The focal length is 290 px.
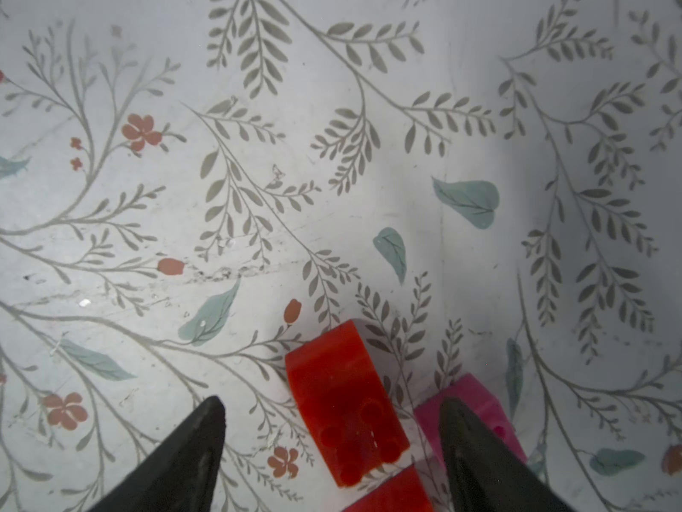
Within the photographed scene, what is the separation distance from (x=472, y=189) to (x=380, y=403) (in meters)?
0.090

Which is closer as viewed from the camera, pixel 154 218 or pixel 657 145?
pixel 154 218

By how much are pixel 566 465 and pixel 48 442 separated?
0.769ft

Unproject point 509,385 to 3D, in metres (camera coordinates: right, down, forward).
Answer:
(0.079, 0.056, 0.137)

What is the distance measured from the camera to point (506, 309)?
132mm

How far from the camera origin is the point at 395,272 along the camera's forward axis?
12.4 centimetres

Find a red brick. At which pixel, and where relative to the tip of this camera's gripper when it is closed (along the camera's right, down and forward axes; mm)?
[337, 377], offset (0, -6, 13)

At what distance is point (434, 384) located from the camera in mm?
133

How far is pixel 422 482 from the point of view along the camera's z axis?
0.454 feet

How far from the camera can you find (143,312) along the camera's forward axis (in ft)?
0.369

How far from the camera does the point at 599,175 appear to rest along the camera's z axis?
13.0 centimetres

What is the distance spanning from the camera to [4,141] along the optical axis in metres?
0.099

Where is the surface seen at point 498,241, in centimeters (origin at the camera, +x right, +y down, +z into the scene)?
(6.9, -0.6, 12.8)

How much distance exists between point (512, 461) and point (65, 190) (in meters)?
0.161

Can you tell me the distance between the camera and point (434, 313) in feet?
0.421

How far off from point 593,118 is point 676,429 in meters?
0.154

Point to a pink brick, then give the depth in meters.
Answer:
(484, 398), 0.119 meters
